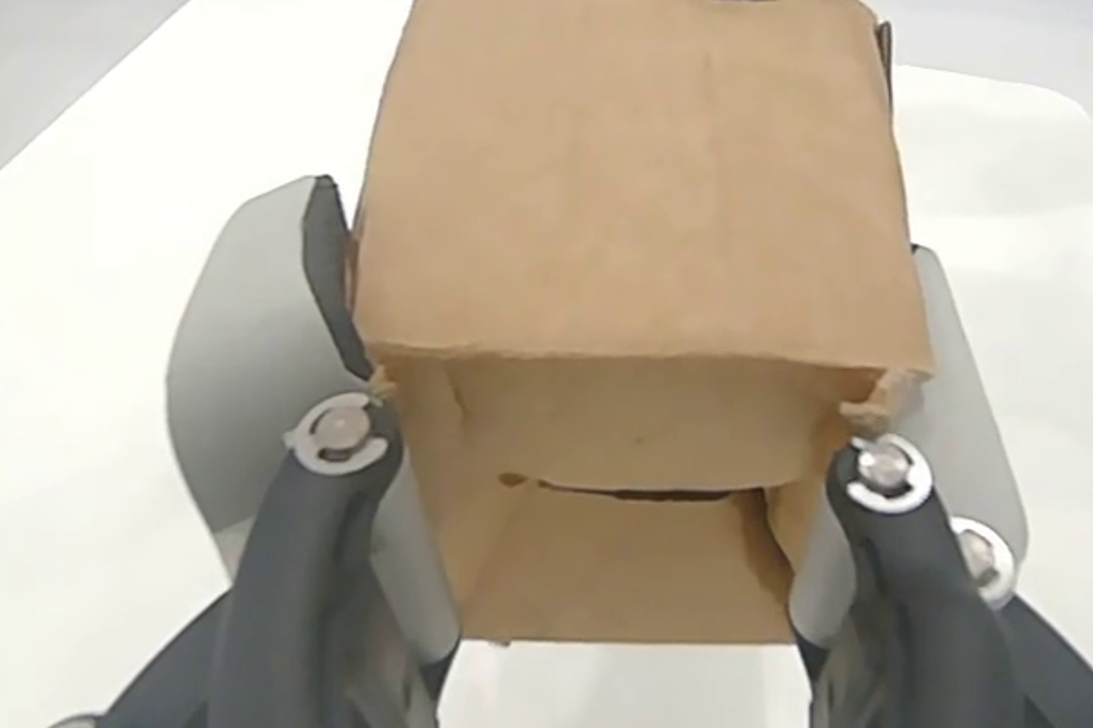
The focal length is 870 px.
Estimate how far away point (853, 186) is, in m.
0.111
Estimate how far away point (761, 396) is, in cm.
10.0
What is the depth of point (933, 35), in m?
2.072
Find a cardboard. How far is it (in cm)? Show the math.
Pixel: (636, 288)
Edge pixels: (354, 311), (922, 311)
Apparent size = 922 − 354 = 568 px
True size ≈ 6.4 cm
Depth = focal length × true size ÷ apparent size = 870 × 6.4 ÷ 568 = 9.8 cm
